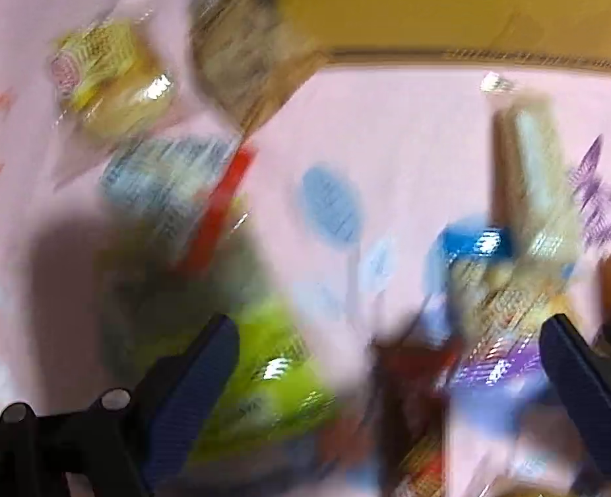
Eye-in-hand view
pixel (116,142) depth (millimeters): 181
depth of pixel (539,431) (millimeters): 160
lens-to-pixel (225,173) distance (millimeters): 177
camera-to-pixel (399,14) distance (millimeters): 164
